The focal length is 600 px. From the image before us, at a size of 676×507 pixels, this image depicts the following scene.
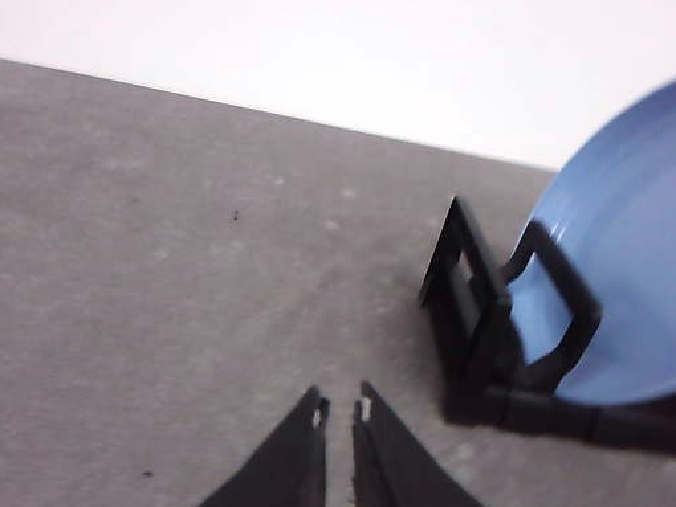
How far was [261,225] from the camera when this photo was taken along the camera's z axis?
46.5 cm

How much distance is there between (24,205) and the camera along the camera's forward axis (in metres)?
0.42

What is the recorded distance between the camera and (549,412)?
0.32m

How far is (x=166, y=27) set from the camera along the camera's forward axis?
677mm

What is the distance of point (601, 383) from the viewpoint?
31.7cm

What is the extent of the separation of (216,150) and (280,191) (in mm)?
97

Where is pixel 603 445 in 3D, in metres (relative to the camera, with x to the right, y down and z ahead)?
(0.144, 0.105, 0.327)

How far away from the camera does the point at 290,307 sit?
379 millimetres

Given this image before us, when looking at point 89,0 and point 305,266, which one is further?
point 89,0

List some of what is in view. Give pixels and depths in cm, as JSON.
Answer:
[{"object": "blue plate", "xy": [662, 240], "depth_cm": 34.2}]

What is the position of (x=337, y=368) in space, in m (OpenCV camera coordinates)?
(0.000, 0.065, 0.337)

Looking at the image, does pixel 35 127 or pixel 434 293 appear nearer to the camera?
pixel 434 293

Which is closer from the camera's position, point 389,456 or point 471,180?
point 389,456

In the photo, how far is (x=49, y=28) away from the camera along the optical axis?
67.8 centimetres

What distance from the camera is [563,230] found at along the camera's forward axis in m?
0.41

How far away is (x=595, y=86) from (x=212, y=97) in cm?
44.9

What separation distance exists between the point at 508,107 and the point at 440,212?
23.1 cm

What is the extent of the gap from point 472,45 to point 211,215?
1.288ft
